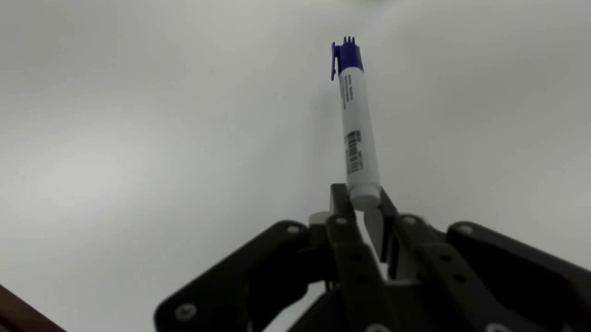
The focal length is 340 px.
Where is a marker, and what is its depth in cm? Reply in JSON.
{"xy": [364, 188], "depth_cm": 14.9}
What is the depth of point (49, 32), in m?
0.319
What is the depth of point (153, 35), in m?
0.319
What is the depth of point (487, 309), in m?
0.076
